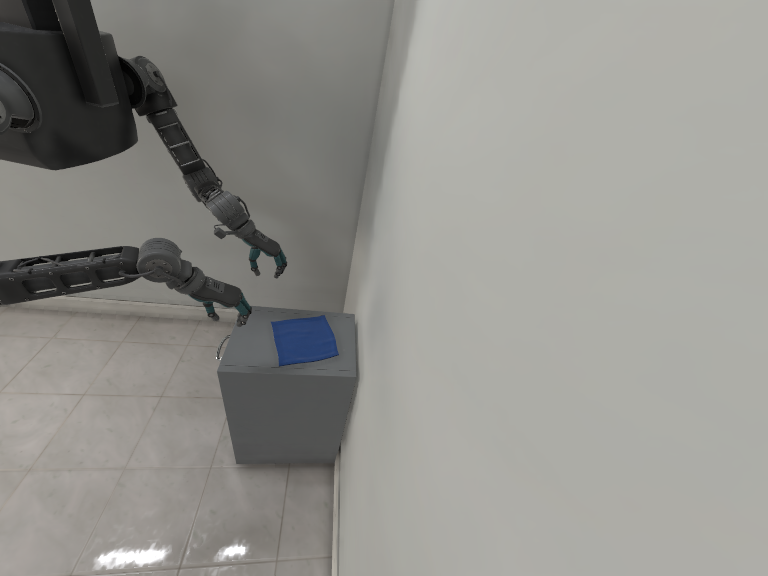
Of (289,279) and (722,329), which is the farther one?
(289,279)

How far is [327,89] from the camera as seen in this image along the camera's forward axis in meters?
1.147

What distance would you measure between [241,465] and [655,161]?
1530 millimetres

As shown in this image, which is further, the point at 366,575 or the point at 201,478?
the point at 201,478

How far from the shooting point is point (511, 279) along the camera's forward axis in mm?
242

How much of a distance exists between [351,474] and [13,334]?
180.0 cm

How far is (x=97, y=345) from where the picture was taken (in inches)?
60.44

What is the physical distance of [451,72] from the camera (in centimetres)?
42.0

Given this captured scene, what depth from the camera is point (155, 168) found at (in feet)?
4.141

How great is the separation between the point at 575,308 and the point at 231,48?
53.02 inches

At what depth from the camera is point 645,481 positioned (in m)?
0.134

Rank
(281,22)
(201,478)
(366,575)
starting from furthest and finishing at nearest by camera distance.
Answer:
(201,478)
(281,22)
(366,575)

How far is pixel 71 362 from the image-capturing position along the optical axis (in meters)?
1.444

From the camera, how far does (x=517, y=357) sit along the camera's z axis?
226 millimetres

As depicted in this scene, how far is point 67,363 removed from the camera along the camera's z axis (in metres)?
1.437

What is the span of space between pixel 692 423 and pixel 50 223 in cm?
203.8

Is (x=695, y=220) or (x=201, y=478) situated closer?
(x=695, y=220)

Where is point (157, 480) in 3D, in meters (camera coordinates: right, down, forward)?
(-0.849, 0.721, 1.166)

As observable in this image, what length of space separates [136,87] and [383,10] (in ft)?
2.609

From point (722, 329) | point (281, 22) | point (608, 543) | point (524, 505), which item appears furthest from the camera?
point (281, 22)

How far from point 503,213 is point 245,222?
0.798 meters

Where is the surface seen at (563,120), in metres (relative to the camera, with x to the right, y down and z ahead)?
(0.117, -0.109, 0.203)

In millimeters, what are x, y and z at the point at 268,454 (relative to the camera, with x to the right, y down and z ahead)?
(-457, 659, 1231)
